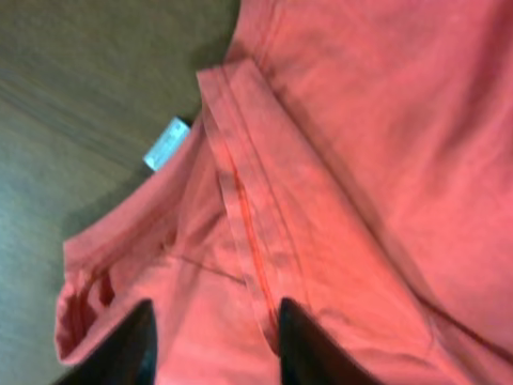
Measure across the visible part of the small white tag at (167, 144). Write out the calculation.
Real size: about 3.5 cm
Edge pixels: (150, 167), (184, 122)
Apparent size = sqrt((184 - 150)^2 + (167 - 122)^2) = 56 px
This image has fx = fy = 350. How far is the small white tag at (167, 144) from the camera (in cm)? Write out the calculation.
Distance from the camera = focal length * real size / apparent size = 350 * 3.5 / 56 = 21.9 cm
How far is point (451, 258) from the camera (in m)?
0.24
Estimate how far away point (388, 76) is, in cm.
21.5
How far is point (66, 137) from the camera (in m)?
0.21
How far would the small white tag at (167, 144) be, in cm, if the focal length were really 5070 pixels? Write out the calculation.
Distance from the camera = focal length * real size / apparent size = 5070 * 3.5 / 56 = 316.9 cm
